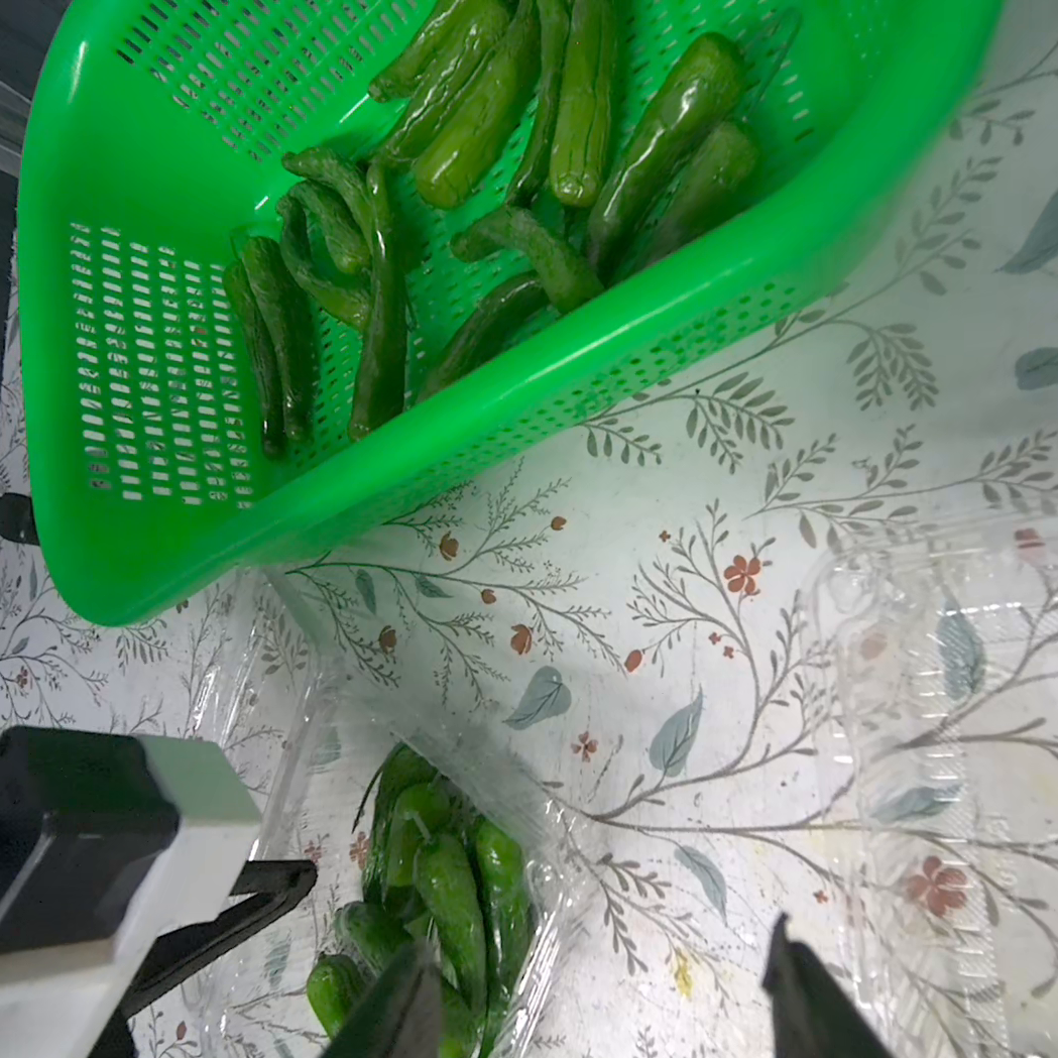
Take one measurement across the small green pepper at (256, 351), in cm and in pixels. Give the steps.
True size ≈ 9.9 cm
Edges: (236, 259), (281, 457)
Size in pixels = √((281 − 236)² + (457 − 259)²) = 203 px
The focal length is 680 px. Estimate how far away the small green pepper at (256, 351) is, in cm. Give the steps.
Distance from the camera = focal length × true size ÷ size in pixels = 680 × 9.9 ÷ 203 = 33.2 cm
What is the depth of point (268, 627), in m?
0.36
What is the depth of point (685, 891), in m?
0.24
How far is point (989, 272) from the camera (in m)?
0.21
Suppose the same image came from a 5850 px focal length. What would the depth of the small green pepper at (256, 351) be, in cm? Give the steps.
Distance from the camera = focal length × true size ÷ size in pixels = 5850 × 9.9 ÷ 203 = 285.3 cm
